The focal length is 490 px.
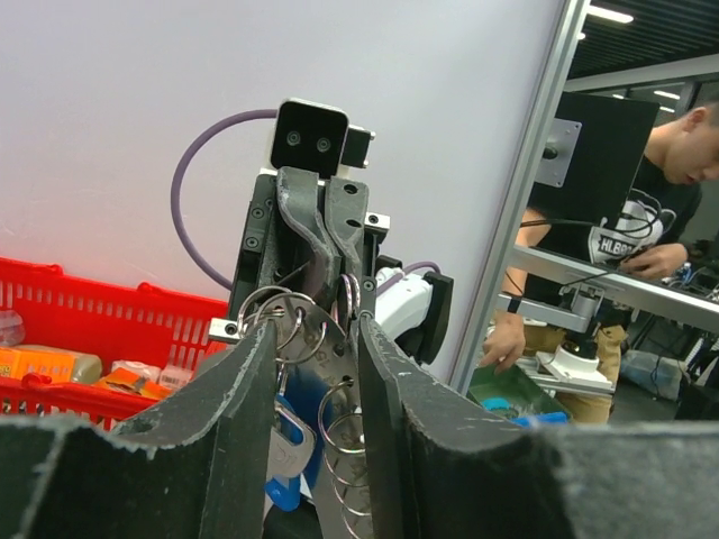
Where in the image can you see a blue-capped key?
(292, 448)

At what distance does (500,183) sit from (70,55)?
2.156ft

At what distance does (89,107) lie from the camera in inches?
26.30

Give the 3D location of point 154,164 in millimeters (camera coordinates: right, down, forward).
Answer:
(-306, -157, 702)

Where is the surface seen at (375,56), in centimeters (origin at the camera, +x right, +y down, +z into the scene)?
(2.2, -30.5, 69.8)

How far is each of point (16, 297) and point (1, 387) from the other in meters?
0.344

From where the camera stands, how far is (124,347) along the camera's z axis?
75.0cm

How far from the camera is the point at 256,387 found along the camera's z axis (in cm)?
9.8

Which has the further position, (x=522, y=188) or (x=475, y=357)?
(x=475, y=357)

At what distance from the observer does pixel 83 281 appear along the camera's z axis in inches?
28.43

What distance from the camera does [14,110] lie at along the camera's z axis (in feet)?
2.156

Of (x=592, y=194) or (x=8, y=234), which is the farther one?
(x=592, y=194)

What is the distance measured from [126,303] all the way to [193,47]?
15.64 inches

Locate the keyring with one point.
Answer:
[339,359]

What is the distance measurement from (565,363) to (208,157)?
3.736 feet

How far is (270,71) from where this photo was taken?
686 millimetres

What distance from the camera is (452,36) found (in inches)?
27.64

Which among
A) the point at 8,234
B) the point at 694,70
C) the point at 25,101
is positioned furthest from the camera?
the point at 694,70

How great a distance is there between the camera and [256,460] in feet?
0.300
